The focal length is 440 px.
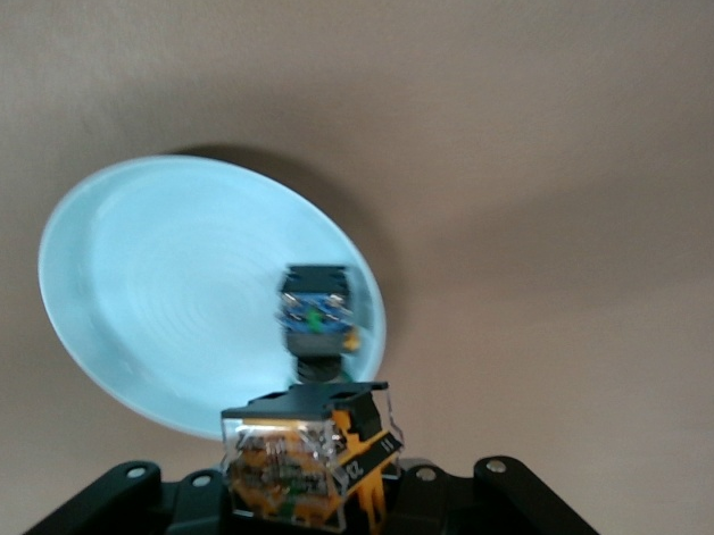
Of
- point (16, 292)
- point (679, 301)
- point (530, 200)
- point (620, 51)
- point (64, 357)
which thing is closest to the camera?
point (620, 51)

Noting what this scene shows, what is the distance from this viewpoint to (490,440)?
11.70 inches

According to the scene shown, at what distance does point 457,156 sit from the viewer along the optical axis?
8.09 inches

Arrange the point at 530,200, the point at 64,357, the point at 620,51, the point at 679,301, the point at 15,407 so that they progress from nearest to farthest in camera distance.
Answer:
the point at 620,51 → the point at 530,200 → the point at 679,301 → the point at 64,357 → the point at 15,407

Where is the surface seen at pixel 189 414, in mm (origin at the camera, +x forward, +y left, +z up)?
(288, 110, -97)

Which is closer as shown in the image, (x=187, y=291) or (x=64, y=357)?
(x=187, y=291)

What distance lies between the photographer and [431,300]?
0.245 meters

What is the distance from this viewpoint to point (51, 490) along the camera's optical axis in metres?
0.364

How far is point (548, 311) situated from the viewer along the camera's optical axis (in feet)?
0.799

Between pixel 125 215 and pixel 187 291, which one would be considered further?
pixel 187 291

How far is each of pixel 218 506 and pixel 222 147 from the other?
163mm

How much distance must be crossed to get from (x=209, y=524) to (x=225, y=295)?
17.3 centimetres

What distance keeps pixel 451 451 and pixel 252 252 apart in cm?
19.6

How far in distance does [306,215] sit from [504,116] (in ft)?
0.337

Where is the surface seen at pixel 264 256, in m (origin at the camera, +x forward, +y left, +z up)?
(0.238, 0.050, 0.006)

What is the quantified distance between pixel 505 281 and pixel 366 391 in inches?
5.63

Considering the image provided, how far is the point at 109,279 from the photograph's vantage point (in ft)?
0.830

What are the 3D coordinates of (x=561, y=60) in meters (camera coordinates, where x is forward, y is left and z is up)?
(0.183, -0.085, 0.086)

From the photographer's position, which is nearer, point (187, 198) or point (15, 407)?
point (187, 198)

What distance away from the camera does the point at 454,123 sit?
19.8 centimetres

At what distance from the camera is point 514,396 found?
276mm

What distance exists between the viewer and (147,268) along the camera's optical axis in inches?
9.74

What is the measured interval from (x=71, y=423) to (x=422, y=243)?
11.39 inches
